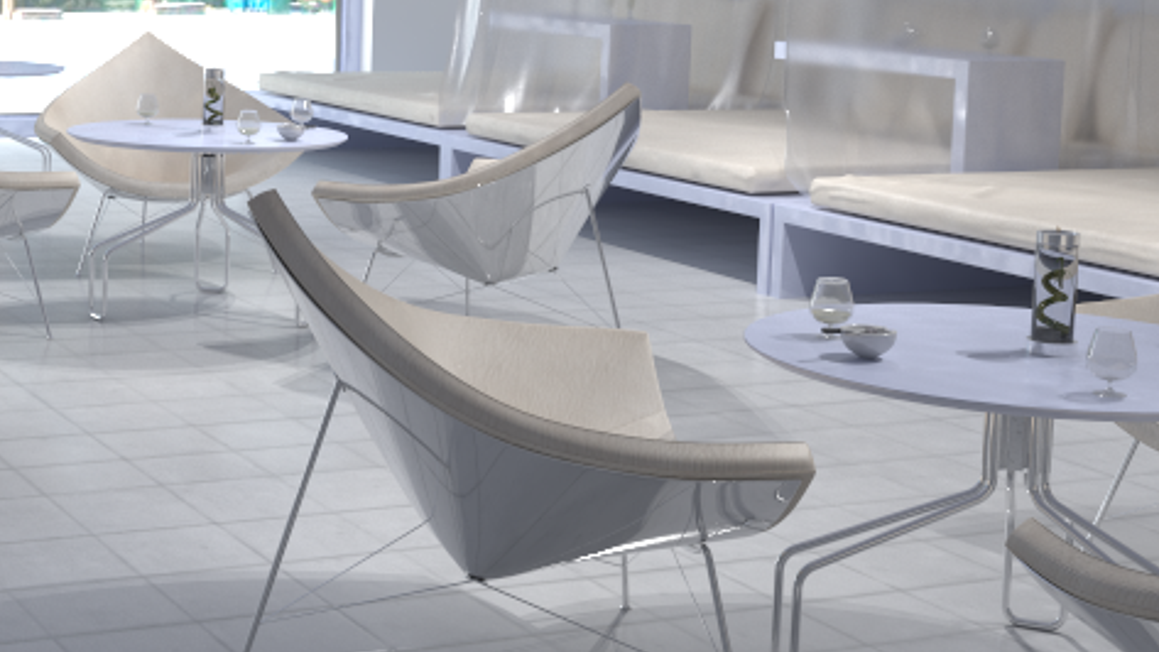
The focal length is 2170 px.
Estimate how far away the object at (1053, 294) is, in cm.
330.0
